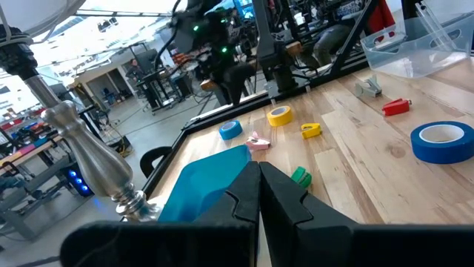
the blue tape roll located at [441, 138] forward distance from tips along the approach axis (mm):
192
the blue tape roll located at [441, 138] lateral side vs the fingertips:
right
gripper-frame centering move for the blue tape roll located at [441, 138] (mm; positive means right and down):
(252, 53)
